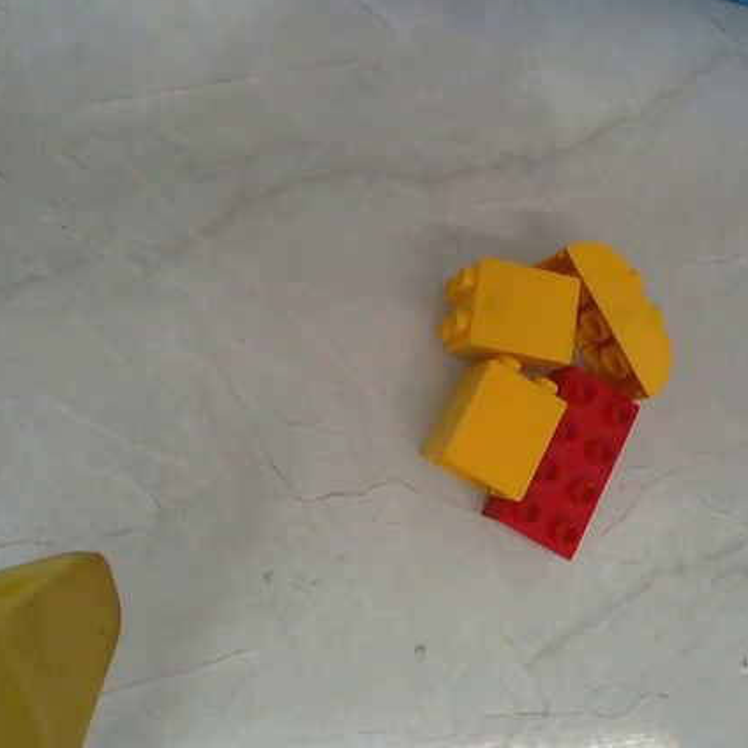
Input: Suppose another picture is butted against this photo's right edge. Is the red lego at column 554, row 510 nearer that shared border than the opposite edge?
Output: yes
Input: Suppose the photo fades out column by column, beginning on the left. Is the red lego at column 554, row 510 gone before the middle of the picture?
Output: no
